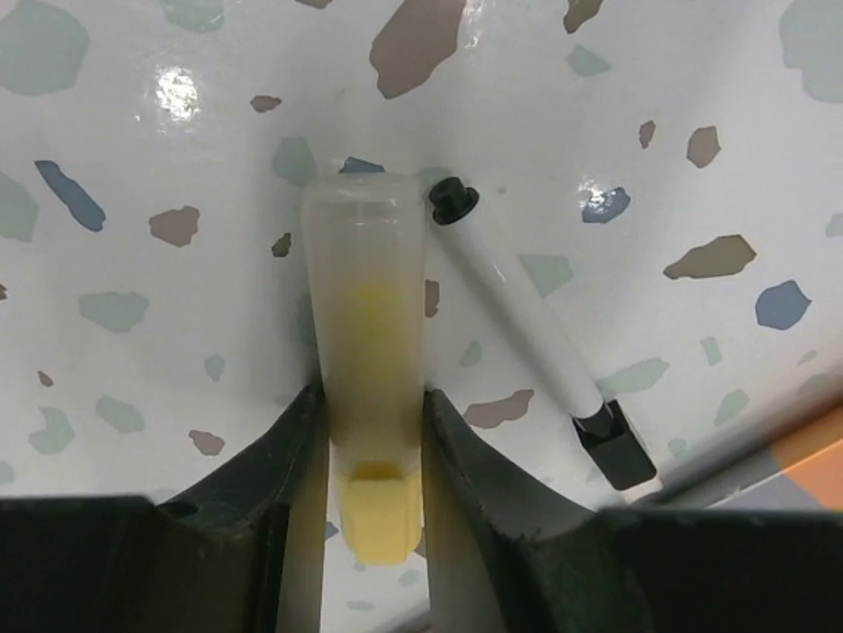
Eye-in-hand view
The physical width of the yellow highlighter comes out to 2.2 centimeters.
